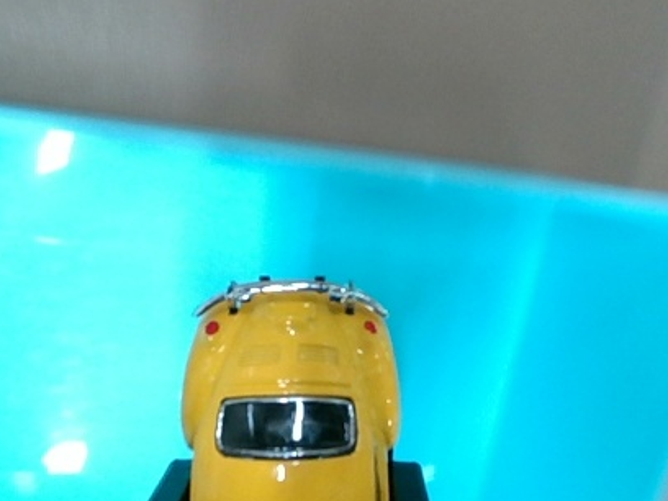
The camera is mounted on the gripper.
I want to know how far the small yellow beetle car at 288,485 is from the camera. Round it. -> The camera is 12 centimeters from the small yellow beetle car at 288,485.
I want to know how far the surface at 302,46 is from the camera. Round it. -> The camera is 24 centimeters from the surface at 302,46.
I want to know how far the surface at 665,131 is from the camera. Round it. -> The camera is 28 centimeters from the surface at 665,131.
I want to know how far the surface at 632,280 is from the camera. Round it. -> The camera is 23 centimeters from the surface at 632,280.
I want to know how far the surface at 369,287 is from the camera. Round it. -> The camera is 27 centimeters from the surface at 369,287.
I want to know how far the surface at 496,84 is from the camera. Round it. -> The camera is 26 centimeters from the surface at 496,84.
